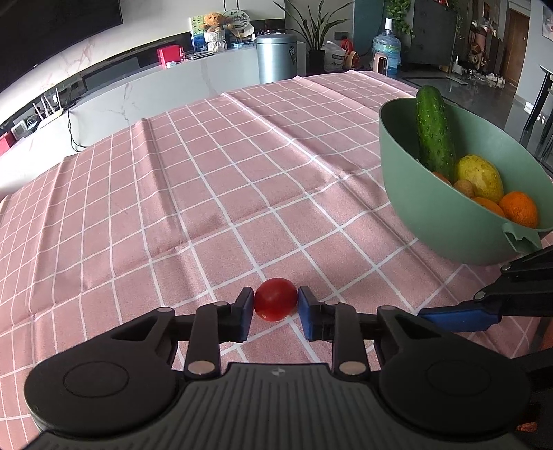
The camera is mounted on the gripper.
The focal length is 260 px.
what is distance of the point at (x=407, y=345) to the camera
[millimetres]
64 millimetres

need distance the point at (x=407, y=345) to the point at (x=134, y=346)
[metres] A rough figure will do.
0.08 metres

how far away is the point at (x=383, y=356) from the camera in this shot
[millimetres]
79 millimetres

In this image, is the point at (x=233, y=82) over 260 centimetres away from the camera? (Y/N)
N

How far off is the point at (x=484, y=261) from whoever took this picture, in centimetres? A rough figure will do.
15 centimetres

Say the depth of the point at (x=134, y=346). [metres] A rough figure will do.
0.06 metres

